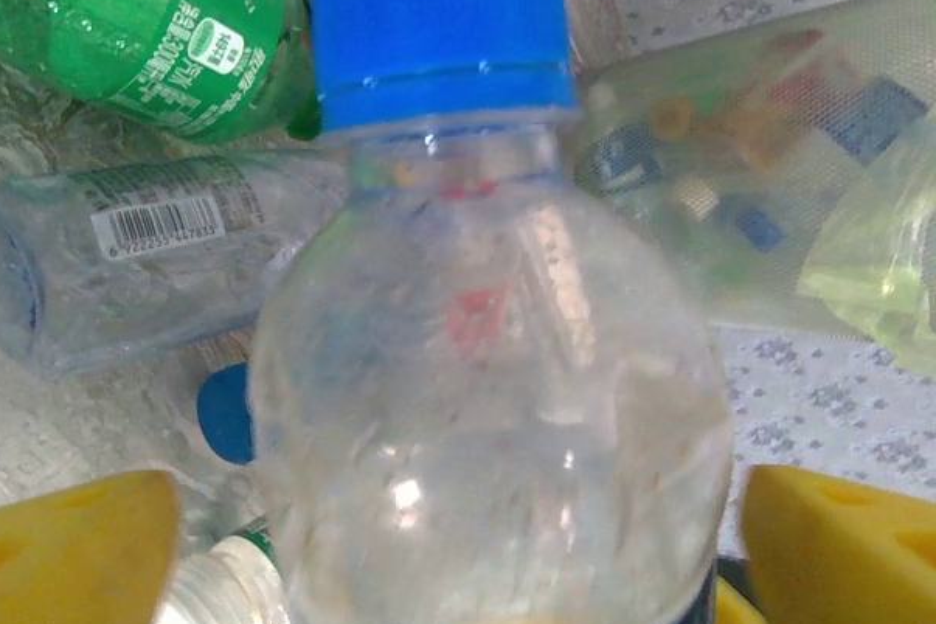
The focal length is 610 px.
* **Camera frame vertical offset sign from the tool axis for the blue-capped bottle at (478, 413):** Up.
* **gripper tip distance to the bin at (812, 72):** 0.375 m.
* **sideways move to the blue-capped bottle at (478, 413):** 0.003 m to the right.
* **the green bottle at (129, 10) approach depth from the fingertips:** 0.077 m.
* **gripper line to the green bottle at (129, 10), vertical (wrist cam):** 0.067 m up.
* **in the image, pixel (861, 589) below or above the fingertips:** Below.
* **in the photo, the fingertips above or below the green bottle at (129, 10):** Below.
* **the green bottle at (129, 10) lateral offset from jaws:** 0.073 m to the left.
